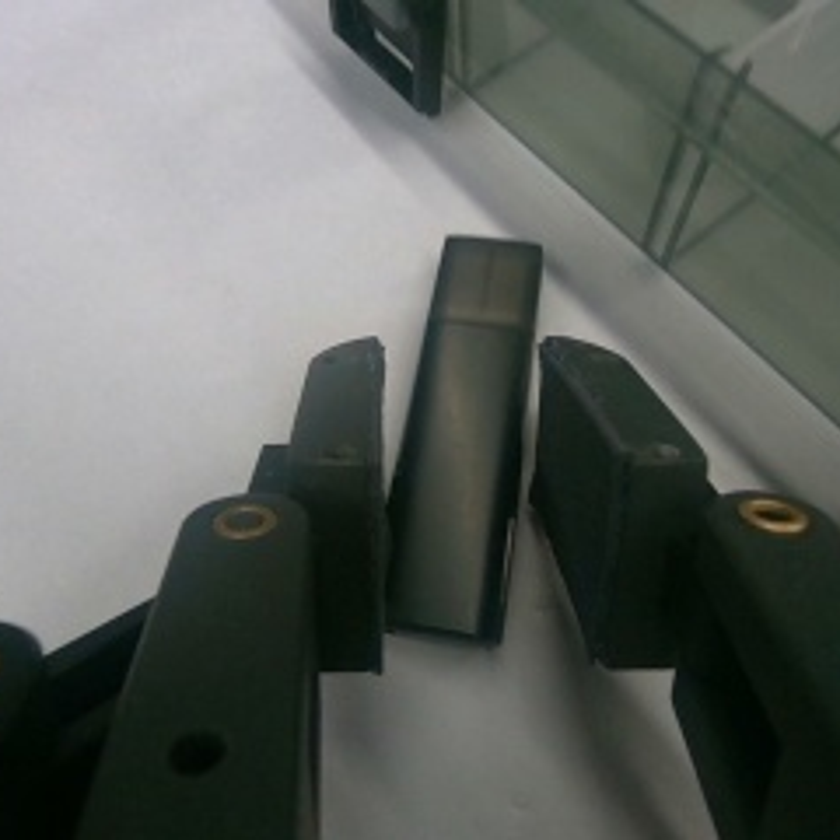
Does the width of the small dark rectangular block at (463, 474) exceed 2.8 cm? nope
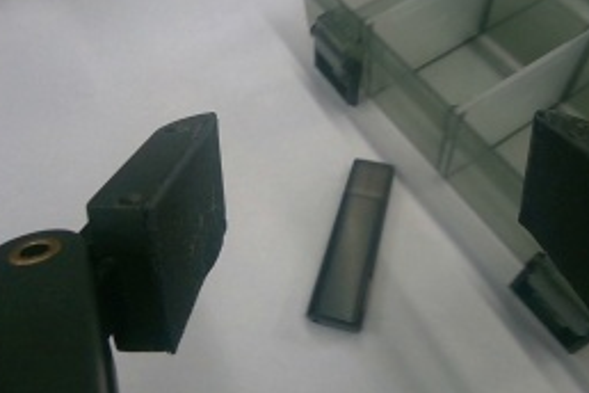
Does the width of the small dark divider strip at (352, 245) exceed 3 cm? nope
